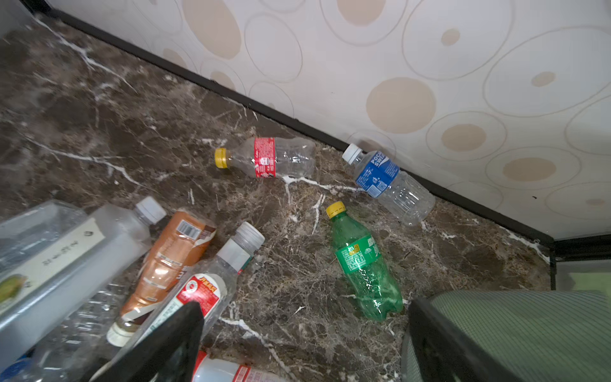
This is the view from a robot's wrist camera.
**Left of the end effector or right of it, where's the yellow cap?**
left

**How far left/right must the TCP travel to sit in line with the blue-labelled bottle at pixel (x=383, y=178) (inches)? Digits only. Use signs: + is right.**
5.1

**Align with the green bottle at pixel (x=363, y=264): left or right?**
right

